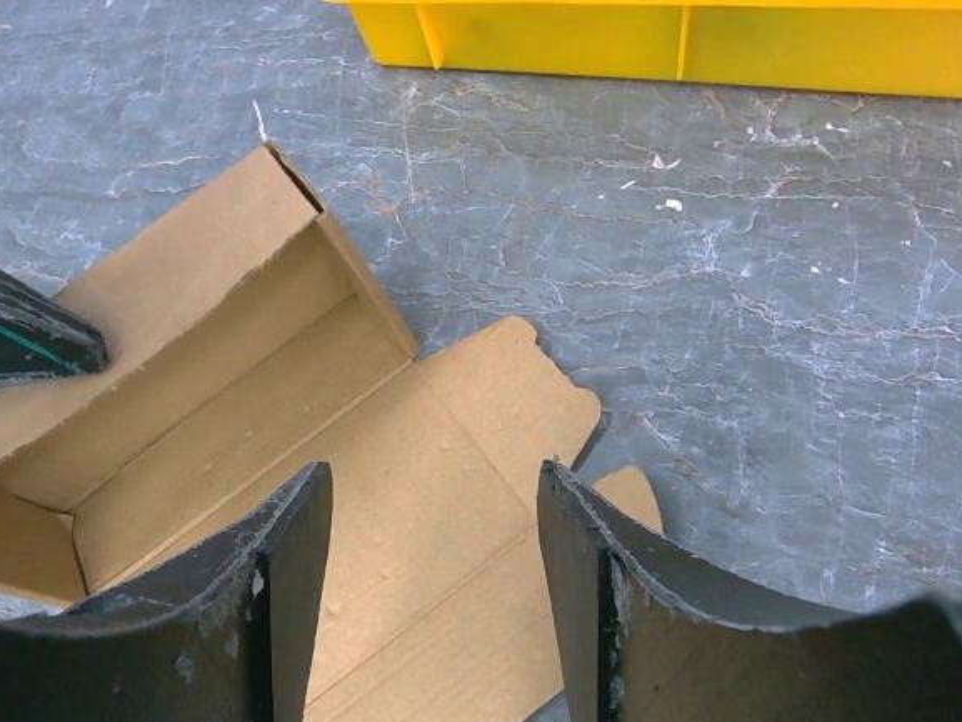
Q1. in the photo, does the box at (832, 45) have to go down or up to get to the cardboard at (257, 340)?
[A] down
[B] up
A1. A

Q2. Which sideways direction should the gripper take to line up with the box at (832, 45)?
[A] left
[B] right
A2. B

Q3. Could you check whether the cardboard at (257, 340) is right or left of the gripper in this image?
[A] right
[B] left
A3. B

